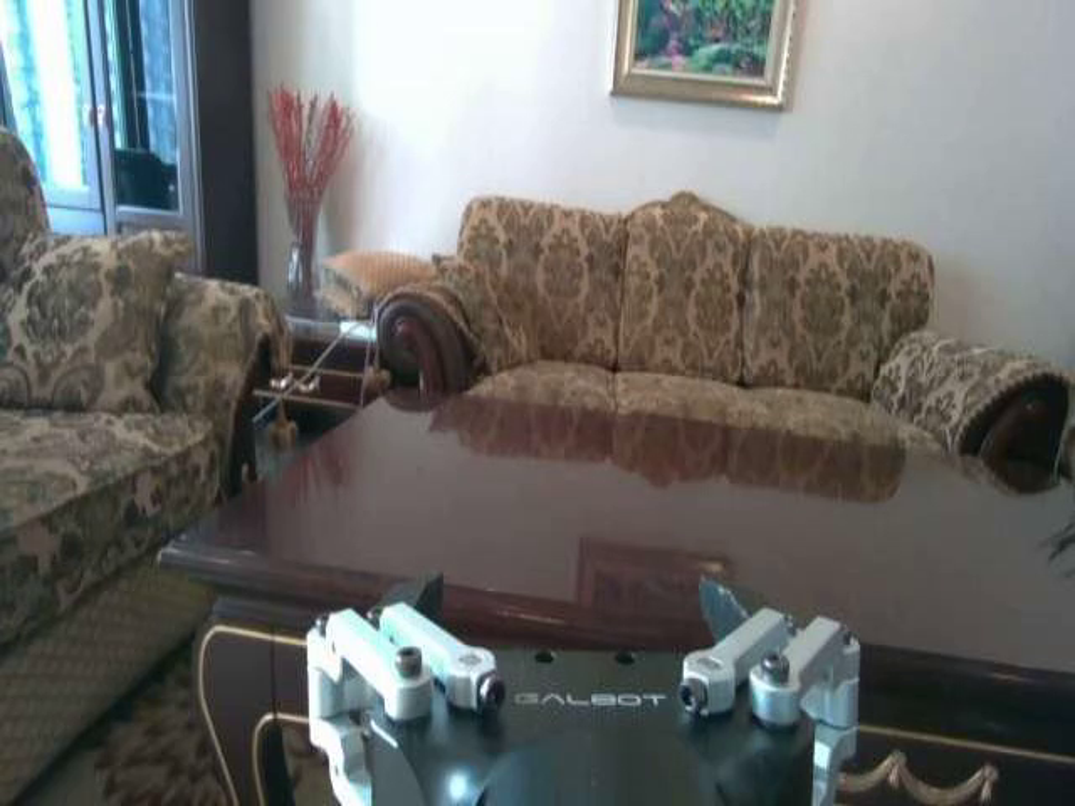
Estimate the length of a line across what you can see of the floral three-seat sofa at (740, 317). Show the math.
Actual size ~ 201.1 cm
Edges: (435, 275), (1036, 358)
Apparent size = sqrt((1036 - 435)**2 + (358 - 275)**2) = 607 px
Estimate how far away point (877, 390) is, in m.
2.243
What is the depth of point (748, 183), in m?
2.593
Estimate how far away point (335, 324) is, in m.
2.210
